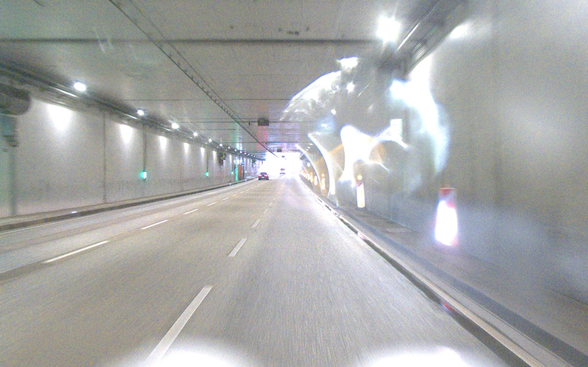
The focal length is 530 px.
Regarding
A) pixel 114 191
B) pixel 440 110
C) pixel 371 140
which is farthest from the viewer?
pixel 114 191

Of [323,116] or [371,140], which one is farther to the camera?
[323,116]

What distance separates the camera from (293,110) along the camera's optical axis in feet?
101

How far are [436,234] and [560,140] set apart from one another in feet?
19.1

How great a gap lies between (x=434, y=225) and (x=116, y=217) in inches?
493

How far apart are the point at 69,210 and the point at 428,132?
1485 centimetres

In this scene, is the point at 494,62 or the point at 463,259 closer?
the point at 494,62

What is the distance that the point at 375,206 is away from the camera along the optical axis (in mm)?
20870

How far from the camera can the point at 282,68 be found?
18519mm

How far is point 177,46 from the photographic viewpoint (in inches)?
602

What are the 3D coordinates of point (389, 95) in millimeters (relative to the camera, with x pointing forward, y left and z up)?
(17786, -3220, 2841)

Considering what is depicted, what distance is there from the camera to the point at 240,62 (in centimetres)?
1762

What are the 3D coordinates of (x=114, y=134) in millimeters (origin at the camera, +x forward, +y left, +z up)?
(27526, 9312, 2454)

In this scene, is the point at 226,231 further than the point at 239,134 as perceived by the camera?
No

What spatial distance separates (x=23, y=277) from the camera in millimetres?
8082

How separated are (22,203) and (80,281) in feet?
39.1

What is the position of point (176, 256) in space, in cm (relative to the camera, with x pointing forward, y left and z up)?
(1046, 231, -137)

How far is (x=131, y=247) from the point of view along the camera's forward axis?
11802mm

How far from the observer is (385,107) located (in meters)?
18.4

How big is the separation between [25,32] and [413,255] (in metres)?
11.1

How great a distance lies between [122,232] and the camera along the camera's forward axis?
14692mm

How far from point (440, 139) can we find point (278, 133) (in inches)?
1464

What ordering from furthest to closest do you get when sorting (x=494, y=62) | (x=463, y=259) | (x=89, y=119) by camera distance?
(x=89, y=119) → (x=463, y=259) → (x=494, y=62)
